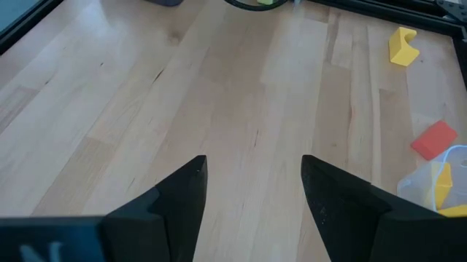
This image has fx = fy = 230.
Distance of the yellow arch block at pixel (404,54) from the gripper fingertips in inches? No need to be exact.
17 inches.
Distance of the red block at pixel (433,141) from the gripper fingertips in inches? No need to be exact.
14 inches.
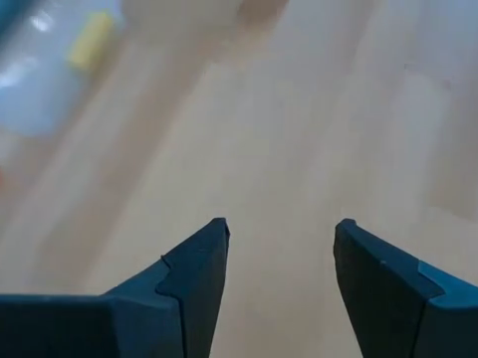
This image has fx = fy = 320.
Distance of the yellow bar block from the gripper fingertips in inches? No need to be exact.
13 inches.
